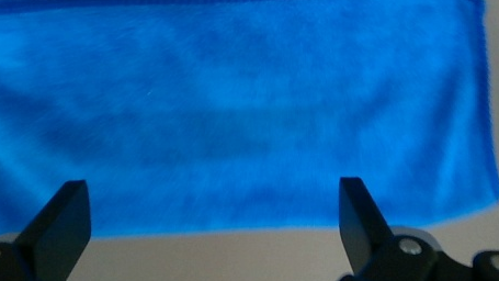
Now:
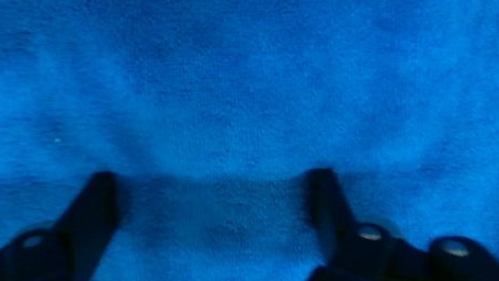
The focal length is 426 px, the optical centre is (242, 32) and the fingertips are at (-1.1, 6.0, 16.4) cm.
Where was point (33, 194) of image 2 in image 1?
[135, 126]
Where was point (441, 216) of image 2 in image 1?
[387, 127]
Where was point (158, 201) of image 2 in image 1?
[213, 125]
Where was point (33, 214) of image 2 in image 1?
[136, 137]
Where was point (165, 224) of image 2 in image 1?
[218, 139]
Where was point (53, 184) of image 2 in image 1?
[147, 119]
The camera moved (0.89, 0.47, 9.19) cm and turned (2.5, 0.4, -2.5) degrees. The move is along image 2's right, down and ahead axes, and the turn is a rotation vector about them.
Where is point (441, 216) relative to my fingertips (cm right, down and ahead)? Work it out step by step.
In image 1: (387, 127)
Lens distortion: small
Corrected for the turn = (387, 127) rotated by (-2.5, -0.4, 2.5) degrees = (381, 153)
Shift in y = 153 - 216 = -63 px
Pixels from centre = 153 - 32 = 121 px
Depth = (focal length * move down - pixels from centre * move ahead) / shift = (426 * 0.47 - 121 * 9.19) / (-63) = (200.22 - 1111.99) / (-63) = -911.77 / (-63) = 14.5 cm
Right of the camera = (x - centre x) * depth / focal length = (441 - 242) * 14.5 / 426 = 6.8 cm
Down from the camera = (y - centre y) * depth / focal length = (216 - 32) * 14.5 / 426 = 6.3 cm
Offset = (right, down, depth) - fingertips = (6.8, 6.3, 14.5) - (-1.1, 6.0, 16.4) = (7.9, 0.3, -1.9) cm
Would the fingertips close on that exact spot? no
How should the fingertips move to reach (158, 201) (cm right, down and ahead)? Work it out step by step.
In image 1: (213, 125)
Lens distortion: small
Corrected for the turn = (213, 125) rotated by (-2.5, -0.4, 2.5) degrees = (205, 143)
Shift in y = 143 - 201 = -58 px
Pixels from centre = 143 - 32 = 111 px
Depth = (focal length * move down - pixels from centre * move ahead) / shift = (426 * 0.47 - 111 * 9.19) / (-58) = (200.22 - 1020.09) / (-58) = -819.87 / (-58) = 14.1 cm
Right of the camera = (x - centre x) * depth / focal length = (158 - 242) * 14.1 / 426 = -2.8 cm
Down from the camera = (y - centre y) * depth / focal length = (201 - 32) * 14.1 / 426 = 5.6 cm
Offset = (right, down, depth) - fingertips = (-2.8, 5.6, 14.1) - (-1.1, 6.0, 16.4) = (-1.7, -0.4, -2.3) cm
Would the fingertips close on that exact spot? yes
